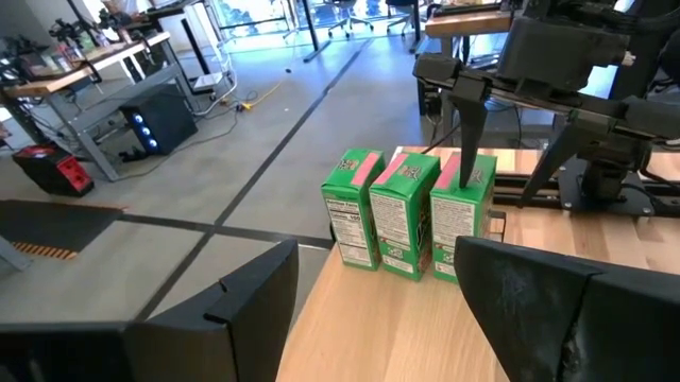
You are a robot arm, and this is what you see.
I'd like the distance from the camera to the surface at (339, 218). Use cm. 36.0 centimetres
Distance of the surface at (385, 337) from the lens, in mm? 333 millimetres
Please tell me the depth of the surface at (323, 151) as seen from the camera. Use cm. 260.5 centimetres
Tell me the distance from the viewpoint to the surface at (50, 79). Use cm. 255.2 centimetres
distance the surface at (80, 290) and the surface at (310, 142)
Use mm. 1766 millimetres
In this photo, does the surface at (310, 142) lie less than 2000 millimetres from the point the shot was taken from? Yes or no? No
